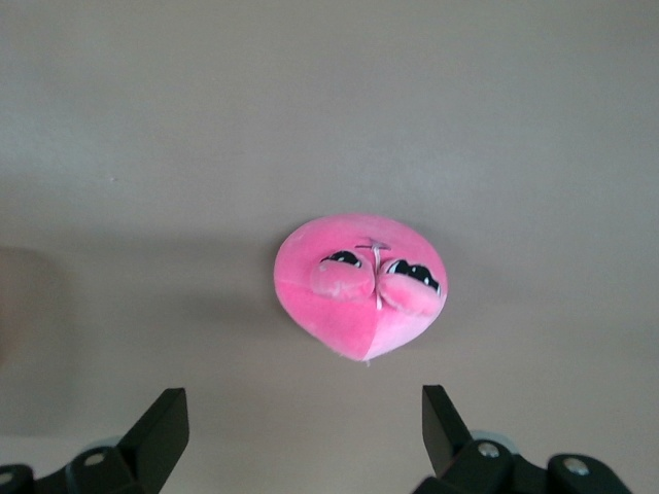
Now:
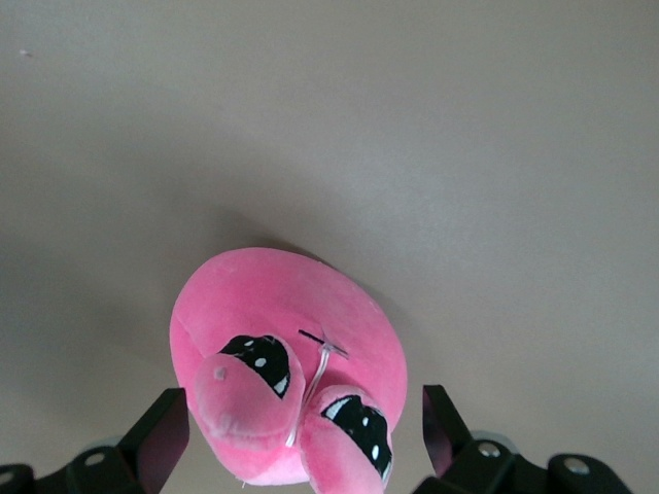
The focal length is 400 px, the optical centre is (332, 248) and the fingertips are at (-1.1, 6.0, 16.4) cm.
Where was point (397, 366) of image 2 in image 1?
[427, 247]
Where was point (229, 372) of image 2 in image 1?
[327, 265]
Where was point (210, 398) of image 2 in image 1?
[324, 279]
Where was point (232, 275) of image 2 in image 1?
[302, 239]
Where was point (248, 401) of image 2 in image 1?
[344, 273]
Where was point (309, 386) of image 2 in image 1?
[375, 267]
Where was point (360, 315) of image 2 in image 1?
[388, 228]
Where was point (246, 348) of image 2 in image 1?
[330, 257]
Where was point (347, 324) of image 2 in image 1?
[382, 234]
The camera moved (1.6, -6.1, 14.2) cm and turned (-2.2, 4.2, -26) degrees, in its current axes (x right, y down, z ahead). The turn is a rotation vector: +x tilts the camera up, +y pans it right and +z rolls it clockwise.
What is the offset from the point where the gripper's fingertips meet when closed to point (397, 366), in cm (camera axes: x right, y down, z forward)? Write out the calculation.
Same point in image 1: (427, 247)
Lens distortion: small
Without the rotation = (427, 247) rotated by (2.2, -4.2, 26) degrees = (392, 267)
Disparity in y = 267 - 366 = -99 px
Pixels from centre = 267 - 248 = 19 px
Depth = (focal length * move down - pixels from centre * move ahead) / disparity = (400 * (-6.1) - 19 * 14.2) / (-99) = (-2440 - 269.8) / (-99) = -2709.8 / (-99) = 27.4 cm
Right of the camera = (x - centre x) * depth / focal length = (397 - 332) * 27.4 / 400 = 4.5 cm
Down from the camera = (y - centre y) * depth / focal length = (366 - 248) * 27.4 / 400 = 8.1 cm
Offset = (right, down, depth) - fingertips = (4.5, 8.1, 27.4) - (-1.1, 6.0, 16.4) = (5.6, 2.1, 11.0) cm
Between the fingers? no
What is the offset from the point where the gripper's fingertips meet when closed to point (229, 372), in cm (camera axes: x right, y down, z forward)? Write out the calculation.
Same point in image 1: (327, 265)
Lens distortion: small
Without the rotation = (327, 265) rotated by (2.2, -4.2, 26) degrees = (295, 240)
Disparity in y = 240 - 372 = -132 px
Pixels from centre = 240 - 248 = -8 px
Depth = (focal length * move down - pixels from centre * move ahead) / disparity = (400 * (-6.1) - (-8) * 14.2) / (-132) = (-2440 - (-113.6)) / (-132) = -2326.4 / (-132) = 17.6 cm
Right of the camera = (x - centre x) * depth / focal length = (229 - 332) * 17.6 / 400 = -4.5 cm
Down from the camera = (y - centre y) * depth / focal length = (372 - 248) * 17.6 / 400 = 5.5 cm
Offset = (right, down, depth) - fingertips = (-4.5, 5.5, 17.6) - (-1.1, 6.0, 16.4) = (-3.4, -0.5, 1.2) cm
Between the fingers? maybe
